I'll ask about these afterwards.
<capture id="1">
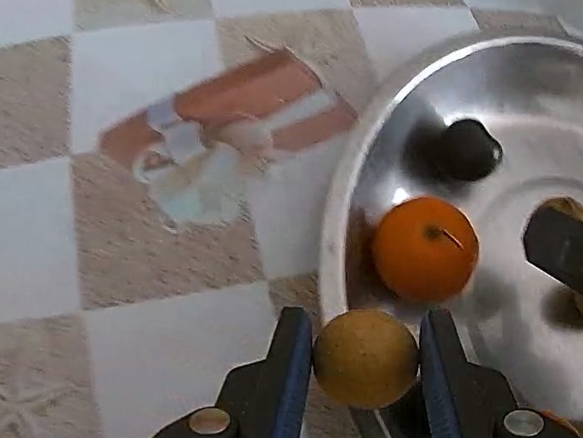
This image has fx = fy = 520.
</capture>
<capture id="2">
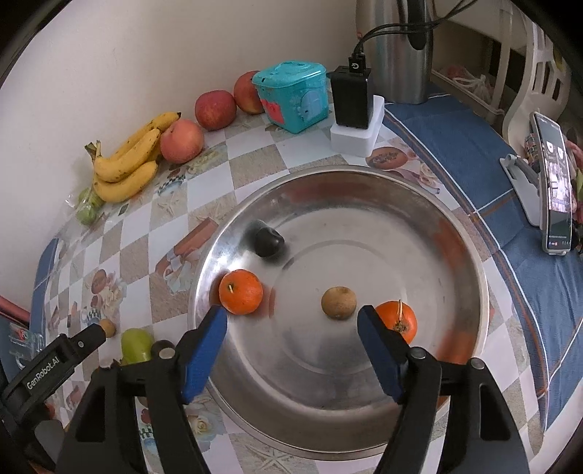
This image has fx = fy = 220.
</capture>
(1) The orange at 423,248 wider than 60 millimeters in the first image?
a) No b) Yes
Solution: a
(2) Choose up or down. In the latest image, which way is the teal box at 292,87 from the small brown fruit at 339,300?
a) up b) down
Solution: a
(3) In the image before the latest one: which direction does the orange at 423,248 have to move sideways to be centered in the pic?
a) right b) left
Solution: b
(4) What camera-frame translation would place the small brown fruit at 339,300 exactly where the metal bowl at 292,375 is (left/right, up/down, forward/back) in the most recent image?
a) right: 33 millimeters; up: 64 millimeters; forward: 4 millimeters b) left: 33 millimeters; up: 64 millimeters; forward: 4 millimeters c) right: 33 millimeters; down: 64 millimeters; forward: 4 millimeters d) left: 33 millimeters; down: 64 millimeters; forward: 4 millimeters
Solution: d
